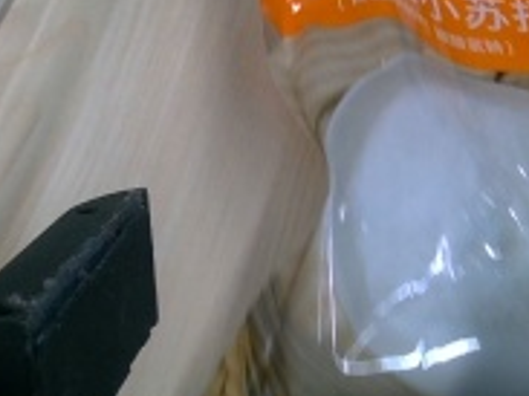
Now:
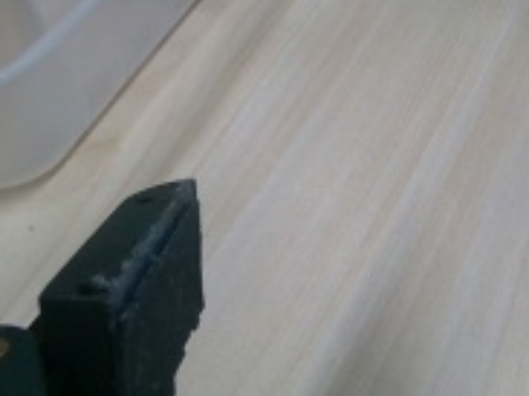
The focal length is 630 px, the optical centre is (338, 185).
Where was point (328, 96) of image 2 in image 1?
hidden
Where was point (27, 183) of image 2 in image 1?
out of view
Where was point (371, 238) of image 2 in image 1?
out of view
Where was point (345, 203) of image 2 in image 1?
out of view
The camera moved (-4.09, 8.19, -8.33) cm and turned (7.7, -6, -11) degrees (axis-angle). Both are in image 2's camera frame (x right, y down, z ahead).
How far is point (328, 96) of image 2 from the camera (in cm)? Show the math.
Same point in image 1: hidden, so can't triangulate
Estimated depth ≈ 22.1 cm
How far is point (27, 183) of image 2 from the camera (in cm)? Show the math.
Same point in image 1: out of view, so can't triangulate
Estimated depth ≈ 18.6 cm
